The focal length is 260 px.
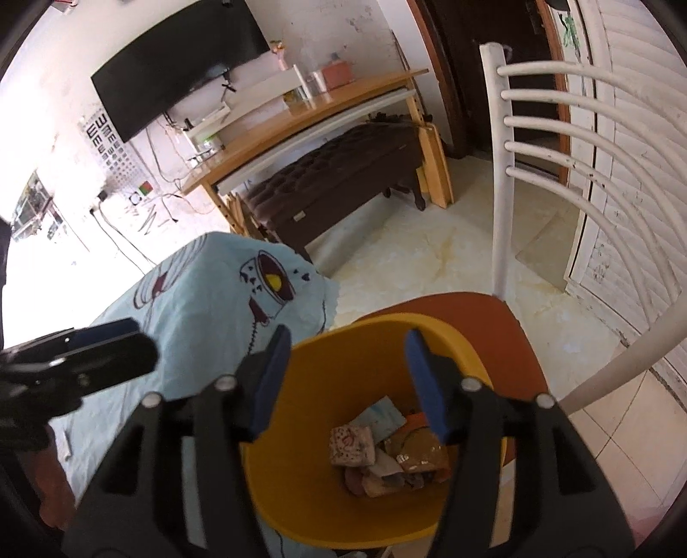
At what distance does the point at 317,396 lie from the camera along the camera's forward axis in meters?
0.308

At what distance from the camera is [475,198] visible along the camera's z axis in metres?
1.301

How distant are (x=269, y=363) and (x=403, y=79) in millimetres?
1235

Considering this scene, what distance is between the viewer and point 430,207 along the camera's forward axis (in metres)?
1.384

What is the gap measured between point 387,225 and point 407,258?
0.285 m

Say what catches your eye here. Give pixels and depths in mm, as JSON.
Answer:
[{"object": "white chair", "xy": [494, 309], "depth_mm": 435}, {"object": "yellow bin", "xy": [326, 494], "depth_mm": 253}, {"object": "light blue printed cloth", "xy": [206, 301], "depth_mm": 232}]

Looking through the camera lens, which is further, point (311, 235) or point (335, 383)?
point (311, 235)

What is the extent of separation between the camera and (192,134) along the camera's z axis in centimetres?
107.6

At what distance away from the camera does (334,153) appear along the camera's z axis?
44.08 inches

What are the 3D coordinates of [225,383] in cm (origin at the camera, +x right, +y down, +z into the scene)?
(-4.0, 3.7, 7.4)

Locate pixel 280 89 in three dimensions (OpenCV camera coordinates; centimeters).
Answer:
(-38.6, -103.2, 121.7)

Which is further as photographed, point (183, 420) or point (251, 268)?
point (251, 268)

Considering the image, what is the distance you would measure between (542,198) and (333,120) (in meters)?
1.124

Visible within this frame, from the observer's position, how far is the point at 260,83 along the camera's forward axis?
1.145 m

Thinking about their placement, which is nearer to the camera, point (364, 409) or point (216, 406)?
point (216, 406)

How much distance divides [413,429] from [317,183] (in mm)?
904

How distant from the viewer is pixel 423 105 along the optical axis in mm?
1610

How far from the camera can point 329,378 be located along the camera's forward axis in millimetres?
304
